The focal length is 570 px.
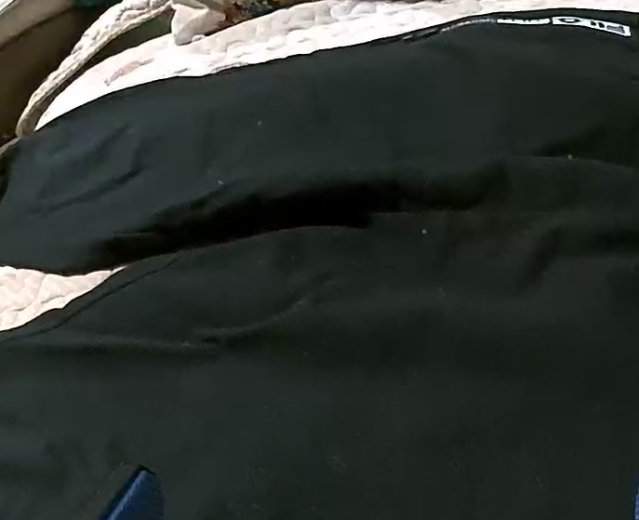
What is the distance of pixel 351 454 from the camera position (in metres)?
0.173

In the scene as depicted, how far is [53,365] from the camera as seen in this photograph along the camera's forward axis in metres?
0.233

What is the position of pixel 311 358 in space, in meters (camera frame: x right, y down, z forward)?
(-0.003, 0.035, 0.200)

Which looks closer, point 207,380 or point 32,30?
point 207,380

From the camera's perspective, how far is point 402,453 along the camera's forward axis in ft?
0.553

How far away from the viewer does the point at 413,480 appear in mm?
162

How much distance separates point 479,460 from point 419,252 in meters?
0.084

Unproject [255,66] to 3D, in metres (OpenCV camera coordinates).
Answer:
(-0.046, -0.131, 0.374)

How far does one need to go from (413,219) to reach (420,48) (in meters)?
0.136

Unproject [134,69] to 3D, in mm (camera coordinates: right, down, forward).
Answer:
(-159, -161, 449)

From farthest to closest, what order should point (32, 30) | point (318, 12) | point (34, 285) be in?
point (32, 30) > point (318, 12) > point (34, 285)

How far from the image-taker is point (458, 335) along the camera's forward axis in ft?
0.622

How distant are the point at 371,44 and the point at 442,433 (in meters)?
0.261

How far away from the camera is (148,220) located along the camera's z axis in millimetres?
263

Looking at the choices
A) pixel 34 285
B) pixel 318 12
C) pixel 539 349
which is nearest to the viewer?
pixel 539 349

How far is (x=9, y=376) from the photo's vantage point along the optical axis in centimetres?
23.7

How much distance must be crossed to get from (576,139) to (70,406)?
0.244 m

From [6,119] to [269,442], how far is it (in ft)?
1.792

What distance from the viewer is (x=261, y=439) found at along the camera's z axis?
0.609ft

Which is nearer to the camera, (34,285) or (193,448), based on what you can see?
(193,448)

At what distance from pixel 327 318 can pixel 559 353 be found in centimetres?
8.3

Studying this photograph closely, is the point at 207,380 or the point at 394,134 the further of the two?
the point at 394,134

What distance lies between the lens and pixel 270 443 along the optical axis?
0.604 feet
